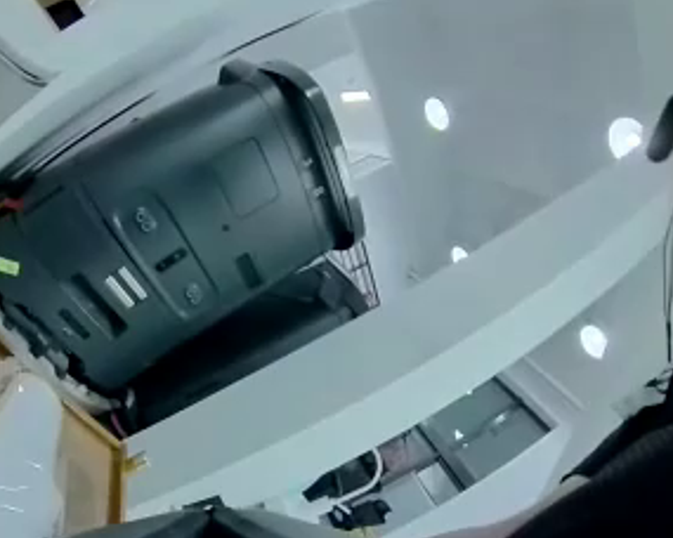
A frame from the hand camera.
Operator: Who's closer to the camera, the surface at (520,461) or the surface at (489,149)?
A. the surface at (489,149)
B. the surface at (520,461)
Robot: A
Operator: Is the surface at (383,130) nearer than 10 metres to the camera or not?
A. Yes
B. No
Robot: A
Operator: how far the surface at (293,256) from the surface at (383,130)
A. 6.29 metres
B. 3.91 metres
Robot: B
